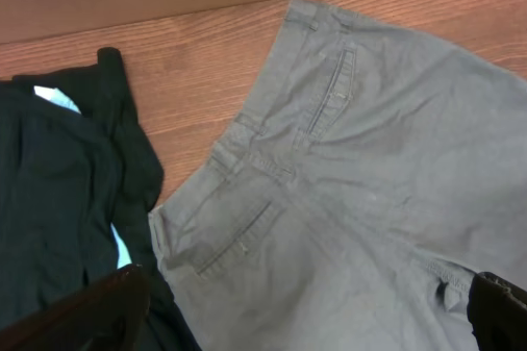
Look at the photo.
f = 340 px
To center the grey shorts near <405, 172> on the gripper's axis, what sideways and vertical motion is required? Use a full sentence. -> The sideways and vertical offset from the gripper's axis to the grey shorts near <405, 172> is 0.128 m to the right and 0.139 m down.
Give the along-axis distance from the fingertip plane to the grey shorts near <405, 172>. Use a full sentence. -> Depth-wise, along the approach, the grey shorts lie in front of the fingers by 0.337 m.
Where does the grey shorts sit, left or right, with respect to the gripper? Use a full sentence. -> The grey shorts are positioned to the gripper's right.
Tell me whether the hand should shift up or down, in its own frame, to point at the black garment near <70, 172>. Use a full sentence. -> To aim directly at the black garment near <70, 172>, the end effector must shift, in its own frame, down.
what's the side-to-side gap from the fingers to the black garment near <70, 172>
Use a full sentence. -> For the fingers to line up with the black garment near <70, 172>, the hand should shift 0.288 m to the left.
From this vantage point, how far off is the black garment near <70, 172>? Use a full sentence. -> The black garment near <70, 172> appears at a camera distance of 0.401 m.
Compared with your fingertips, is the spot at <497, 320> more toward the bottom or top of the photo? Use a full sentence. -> The spot at <497, 320> is nearer the bottom of the photo than the fingertips.
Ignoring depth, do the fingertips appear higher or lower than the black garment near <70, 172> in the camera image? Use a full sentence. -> In the camera image, the fingertips appear lower than the black garment near <70, 172>.
